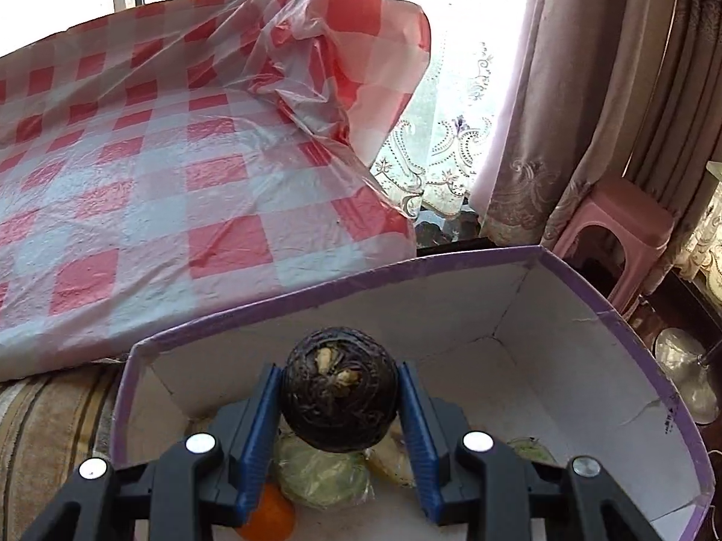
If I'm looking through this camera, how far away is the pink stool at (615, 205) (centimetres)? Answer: 78.5
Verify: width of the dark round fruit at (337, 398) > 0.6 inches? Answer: yep
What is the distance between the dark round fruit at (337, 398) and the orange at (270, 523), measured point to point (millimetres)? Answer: 149
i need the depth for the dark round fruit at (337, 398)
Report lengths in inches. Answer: 4.0
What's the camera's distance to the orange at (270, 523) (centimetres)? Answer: 18.9
